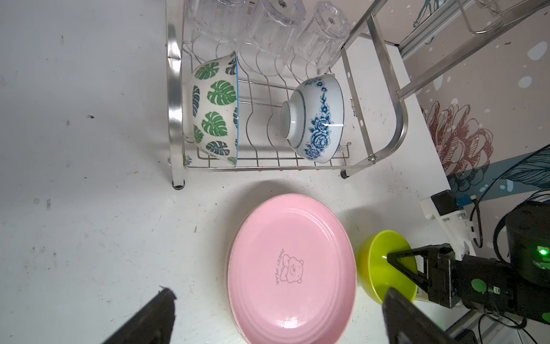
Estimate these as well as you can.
Depth of the surface at <46, 315> from the viewer, in cm? Spell it out.
Twenty-two centimetres
How much extra depth does the surface at <149, 50> have over the surface at <33, 277>, in cm? Spell it out.
Twelve centimetres
Is the surface at <115, 90> located more distant from the camera compared to the surface at <353, 182>?
Nope
How far back from the lens is the surface at <74, 106>, in cm? Spell it out.
Twenty-eight centimetres
